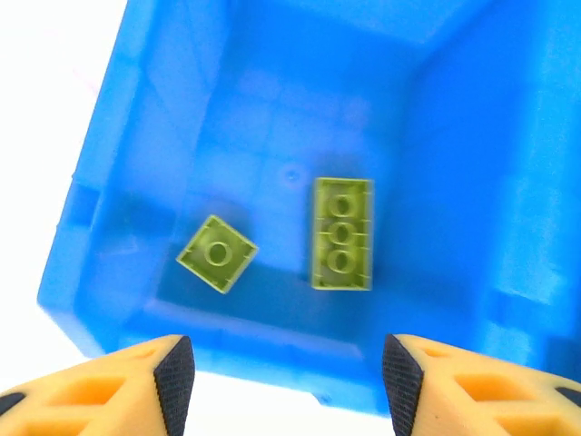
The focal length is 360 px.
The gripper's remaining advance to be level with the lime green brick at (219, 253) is 4 in.
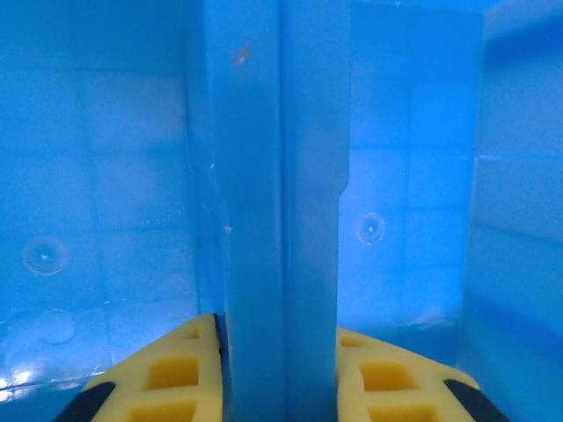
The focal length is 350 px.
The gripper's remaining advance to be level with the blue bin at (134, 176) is 3 in.
